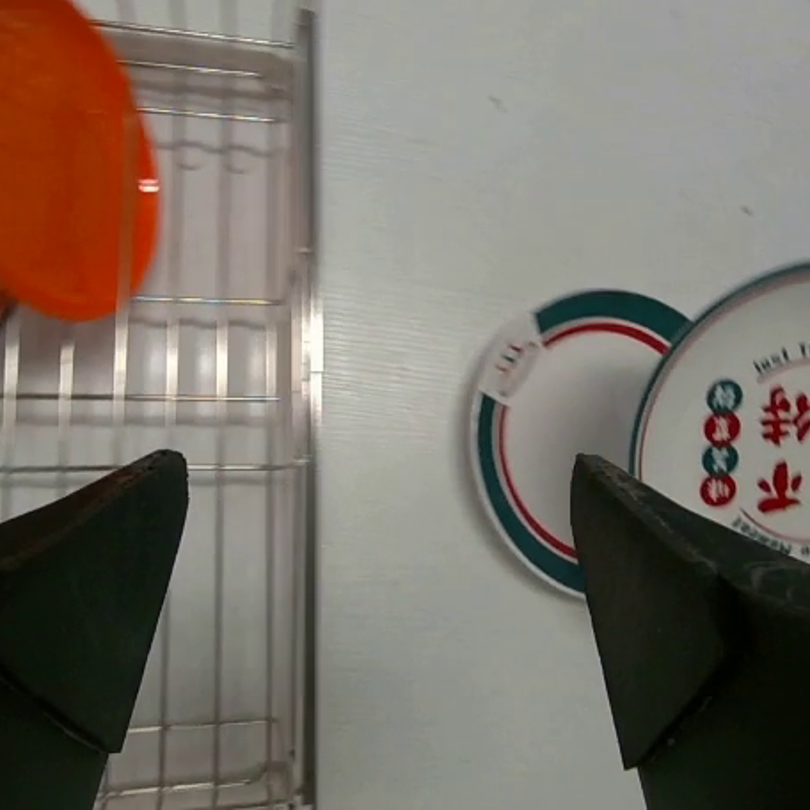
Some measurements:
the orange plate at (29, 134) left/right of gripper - Left
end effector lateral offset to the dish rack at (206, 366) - Left by 107 mm
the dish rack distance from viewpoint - 401 mm
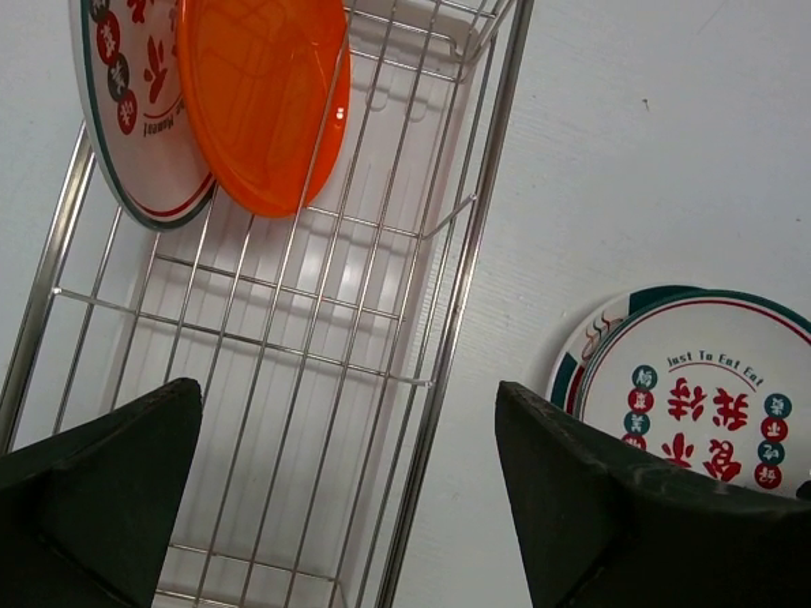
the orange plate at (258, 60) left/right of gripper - Left
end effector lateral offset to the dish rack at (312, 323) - Left by 30 mm
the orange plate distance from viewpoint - 285 mm
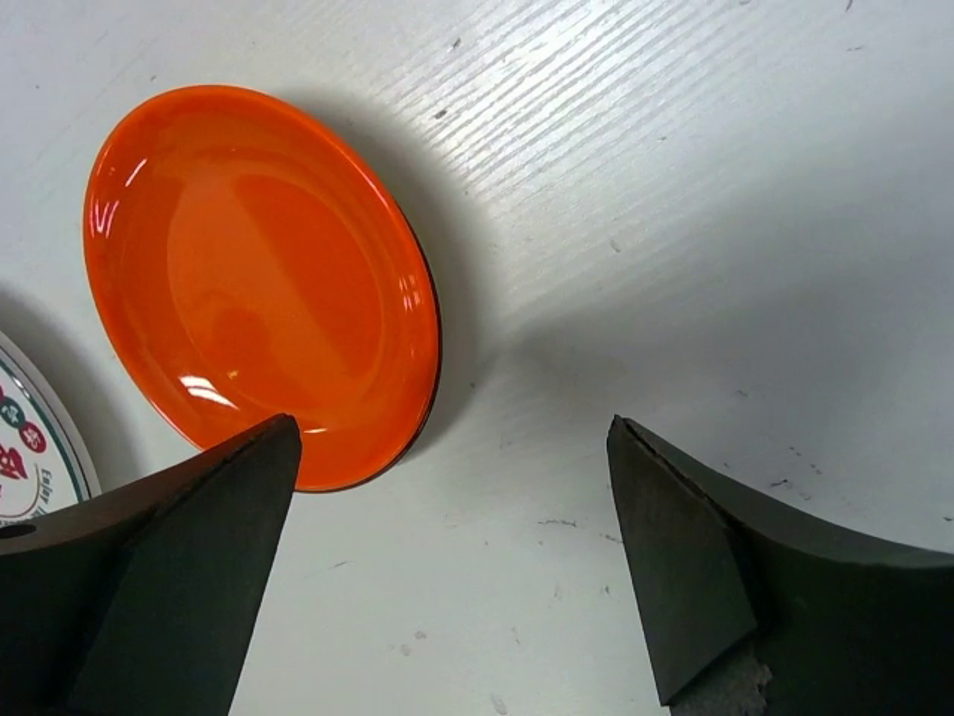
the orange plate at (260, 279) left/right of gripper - Left
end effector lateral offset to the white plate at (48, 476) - Left by 224 mm
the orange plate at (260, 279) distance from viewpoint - 228 mm
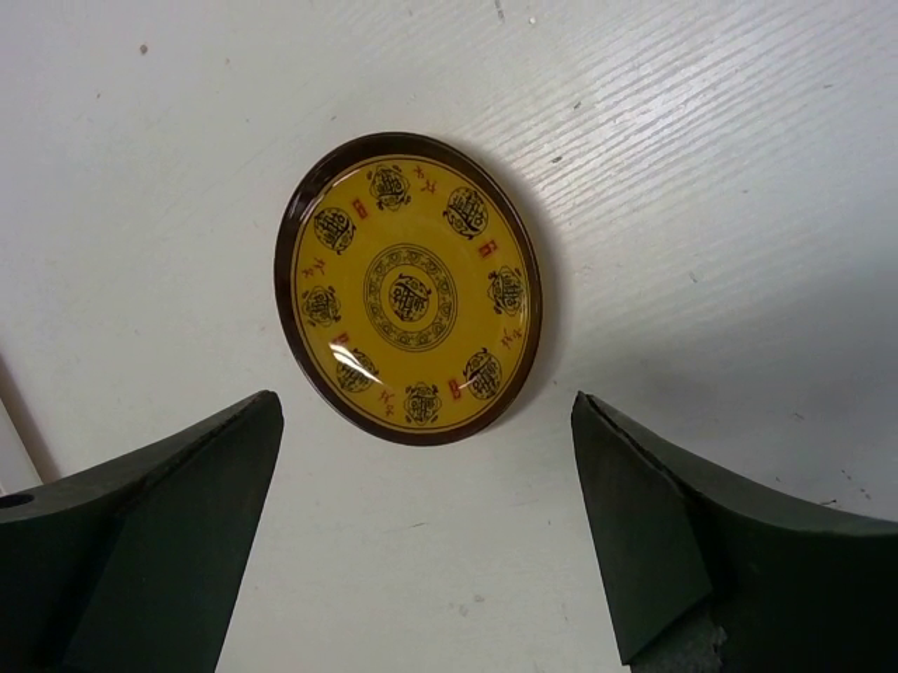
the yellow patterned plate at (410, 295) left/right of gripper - Left
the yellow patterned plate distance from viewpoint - 274 mm
